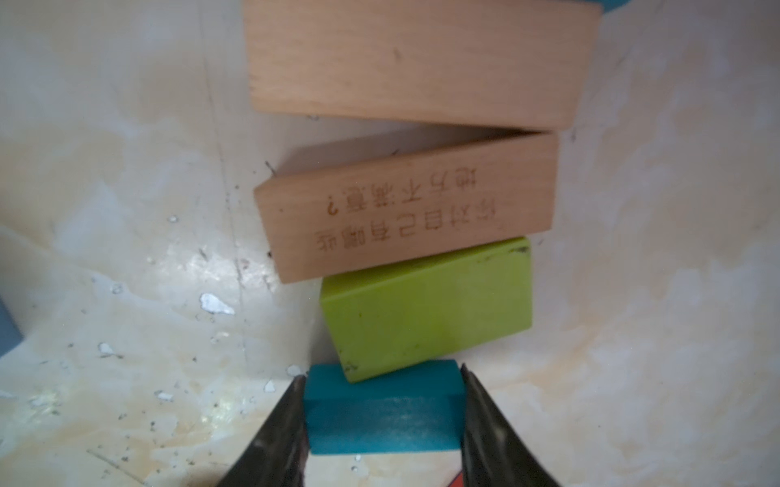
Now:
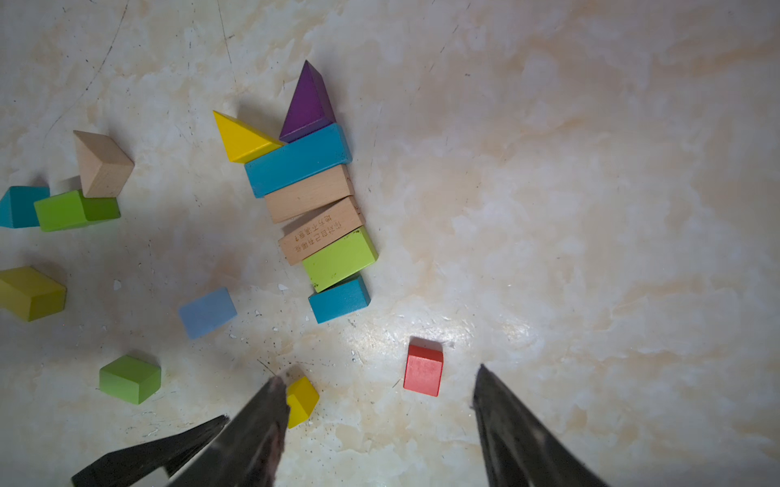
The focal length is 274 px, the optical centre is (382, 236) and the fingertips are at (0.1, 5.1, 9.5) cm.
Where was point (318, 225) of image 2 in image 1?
[426, 189]
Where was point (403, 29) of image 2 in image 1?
out of view
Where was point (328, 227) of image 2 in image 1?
[456, 206]
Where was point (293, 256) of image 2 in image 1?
[302, 258]
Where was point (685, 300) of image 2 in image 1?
out of view
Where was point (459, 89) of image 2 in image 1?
out of view
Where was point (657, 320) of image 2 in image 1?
out of view
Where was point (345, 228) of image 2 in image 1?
[505, 225]
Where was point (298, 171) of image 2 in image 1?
out of view
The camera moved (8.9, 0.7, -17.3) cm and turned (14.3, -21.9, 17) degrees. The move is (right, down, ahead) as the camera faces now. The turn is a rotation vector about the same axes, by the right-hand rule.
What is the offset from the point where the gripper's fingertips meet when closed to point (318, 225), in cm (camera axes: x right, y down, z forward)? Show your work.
In image 1: (426, 189)
Lens distortion: small
Corrected for the turn = (426, 189) rotated by (-14.3, 21.9, -17) degrees = (535, 227)
Shift in x = 535 - 318 = 217 px
Pixels from centre = 535 - 382 = 153 px
Depth = (focal length * move right - pixels from centre * move ahead) / shift = (274 * 8.9 - 153 * (-17.3)) / 217 = (2438.6 - (-2646.9)) / 217 = 5085.5 / 217 = 23.4 cm
Right of the camera = (x - centre x) * depth / focal length = (318 - 382) * 23.4 / 274 = -5.5 cm
Down from the camera = (y - centre y) * depth / focal length = (225 - 236) * 23.4 / 274 = -0.9 cm
From the fingertips = (right, down, depth) - fingertips = (-5.5, -0.9, 23.4) - (0.1, 5.1, 9.5) = (-5.6, -6.0, 13.9) cm
Between the fingers? no
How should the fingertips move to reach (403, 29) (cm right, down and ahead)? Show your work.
In image 1: out of view, so can't triangulate
Depth: about 21.6 cm
Right of the camera: about 1.7 cm
Down from the camera: about -15.3 cm
From the fingertips = (right, down, depth) - fingertips = (1.7, -15.3, 21.6) - (0.1, 5.1, 9.5) = (1.6, -20.4, 12.1) cm
Between the fingers? no
